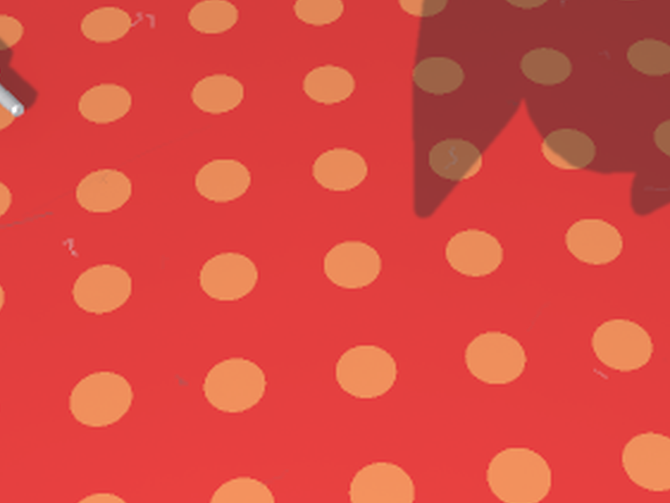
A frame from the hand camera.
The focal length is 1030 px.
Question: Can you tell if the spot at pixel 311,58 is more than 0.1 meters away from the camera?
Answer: Yes.

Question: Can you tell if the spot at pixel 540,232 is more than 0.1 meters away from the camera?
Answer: Yes.

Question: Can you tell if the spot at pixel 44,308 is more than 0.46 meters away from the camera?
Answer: No.

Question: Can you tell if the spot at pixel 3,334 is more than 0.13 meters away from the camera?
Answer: Yes.

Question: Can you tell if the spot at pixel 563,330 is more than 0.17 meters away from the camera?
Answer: Yes.

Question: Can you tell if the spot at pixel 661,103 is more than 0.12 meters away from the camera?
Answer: Yes.

